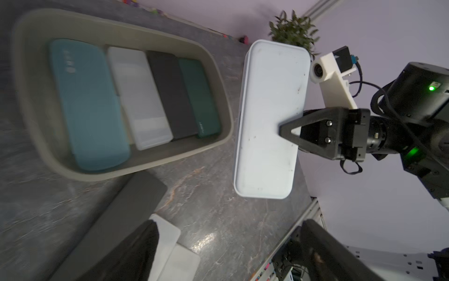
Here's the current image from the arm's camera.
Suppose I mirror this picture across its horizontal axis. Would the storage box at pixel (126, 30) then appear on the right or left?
left
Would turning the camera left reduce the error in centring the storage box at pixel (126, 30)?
yes
